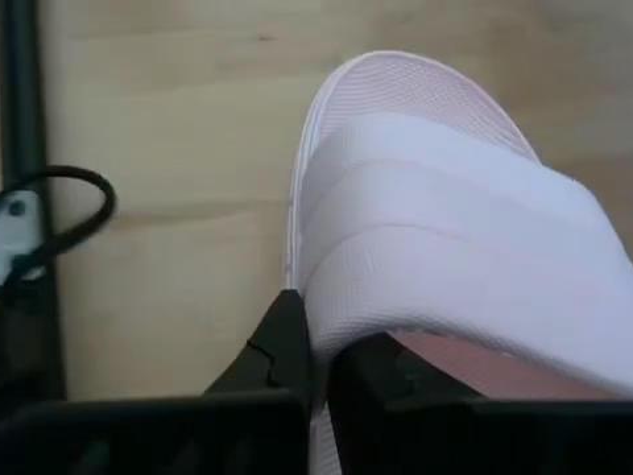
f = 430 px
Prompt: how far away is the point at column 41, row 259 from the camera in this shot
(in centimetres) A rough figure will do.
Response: 21 cm

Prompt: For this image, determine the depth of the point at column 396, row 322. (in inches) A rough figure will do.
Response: 3 in

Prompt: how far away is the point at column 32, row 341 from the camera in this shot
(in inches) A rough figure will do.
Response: 7 in

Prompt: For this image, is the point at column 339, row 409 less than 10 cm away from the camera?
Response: yes

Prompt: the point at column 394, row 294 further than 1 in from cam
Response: yes

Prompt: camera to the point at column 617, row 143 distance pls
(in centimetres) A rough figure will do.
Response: 34 cm

